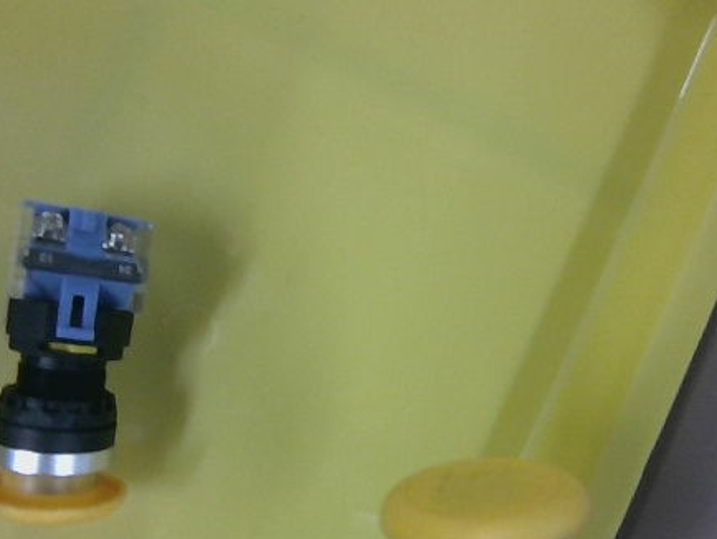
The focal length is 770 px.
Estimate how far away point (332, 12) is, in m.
0.23
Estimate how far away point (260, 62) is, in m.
0.23
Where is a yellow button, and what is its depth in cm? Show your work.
Location: (481, 516)
Opposite edges: (382, 515), (585, 515)
Size in pixels = 585 − 382 = 203 px
True size ≈ 4.1 cm
Distance = focal length × true size ÷ size in pixels = 770 × 4.1 ÷ 203 = 15.6 cm
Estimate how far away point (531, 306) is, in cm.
24.1
